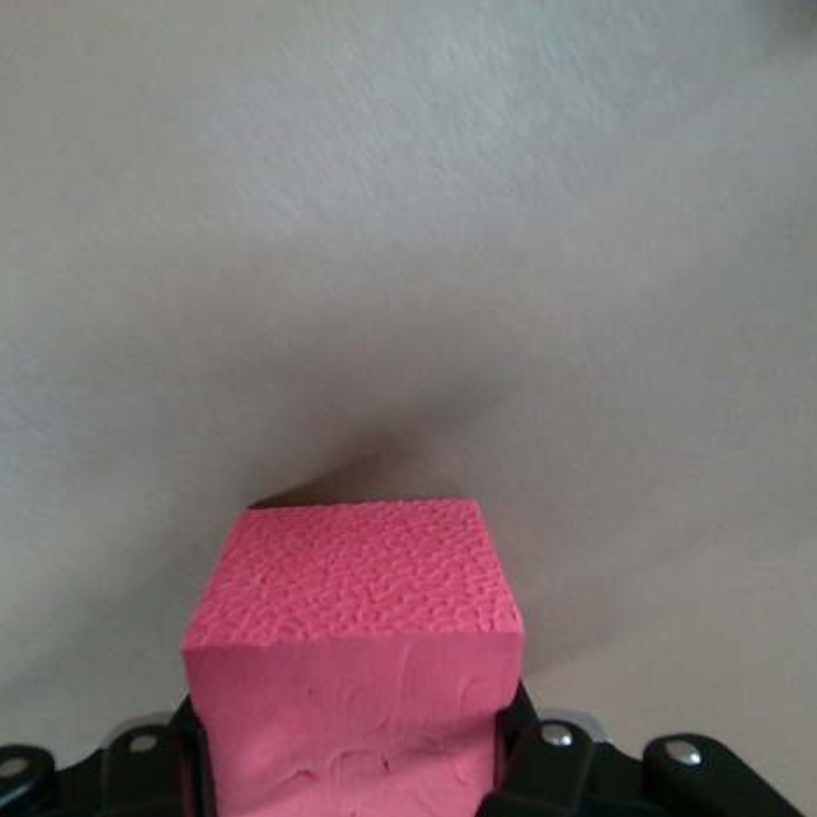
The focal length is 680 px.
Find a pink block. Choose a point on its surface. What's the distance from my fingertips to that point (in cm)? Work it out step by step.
Where the fingertips would meet: at (363, 672), depth: about 16.4 cm
Pink block: at (355, 640), depth: about 11.9 cm
Ahead = object depth - fingertip depth = 11.9 - 16.4 = -4.5 cm
Right of the fingertips: about 0.2 cm
Down from the fingertips: about -2.2 cm
Distance = sqrt(ahead^2 + right^2 + down^2) = sqrt((-4.5)^2 + 0.2^2 + (-2.2)^2) = 5.0 cm
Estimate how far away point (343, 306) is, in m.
0.159
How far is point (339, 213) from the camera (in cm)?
15.4
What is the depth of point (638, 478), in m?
0.175
